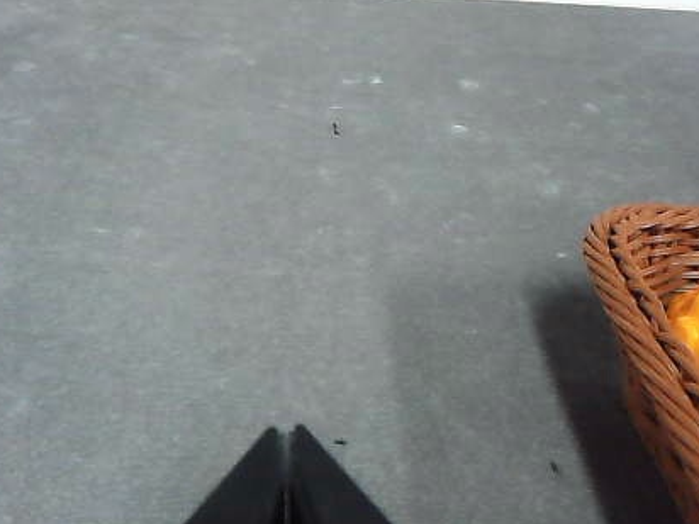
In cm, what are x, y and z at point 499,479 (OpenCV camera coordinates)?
(5.2, 7.5, 27.3)

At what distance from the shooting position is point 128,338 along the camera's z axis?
1.018 ft

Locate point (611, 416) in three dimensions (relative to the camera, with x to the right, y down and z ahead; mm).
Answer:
(100, 59, 303)

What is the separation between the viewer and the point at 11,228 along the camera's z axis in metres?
0.364

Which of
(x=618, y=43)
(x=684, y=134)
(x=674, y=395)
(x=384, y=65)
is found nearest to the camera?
(x=674, y=395)

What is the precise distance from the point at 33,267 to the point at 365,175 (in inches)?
7.43

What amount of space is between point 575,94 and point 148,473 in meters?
0.426

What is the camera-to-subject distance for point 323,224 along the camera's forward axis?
39.3 cm

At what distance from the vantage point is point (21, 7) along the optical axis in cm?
63.1

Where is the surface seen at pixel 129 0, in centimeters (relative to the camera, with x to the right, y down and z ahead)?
(-19.2, -22.8, 66.3)

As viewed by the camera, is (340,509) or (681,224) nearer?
(340,509)

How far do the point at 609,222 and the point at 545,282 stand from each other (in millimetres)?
83

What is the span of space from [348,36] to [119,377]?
0.416 m

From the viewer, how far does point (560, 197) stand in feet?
1.439

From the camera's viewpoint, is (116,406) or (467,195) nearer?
(116,406)

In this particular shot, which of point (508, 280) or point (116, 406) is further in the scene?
point (508, 280)

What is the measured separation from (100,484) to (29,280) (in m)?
0.120

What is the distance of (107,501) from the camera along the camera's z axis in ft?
0.809

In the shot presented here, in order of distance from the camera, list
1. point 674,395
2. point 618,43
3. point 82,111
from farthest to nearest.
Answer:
1. point 618,43
2. point 82,111
3. point 674,395

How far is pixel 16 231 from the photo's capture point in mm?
363

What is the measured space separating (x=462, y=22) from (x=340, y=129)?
24.8 cm

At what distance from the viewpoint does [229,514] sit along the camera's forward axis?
9.5 cm

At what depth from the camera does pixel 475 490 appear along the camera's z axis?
10.52 inches
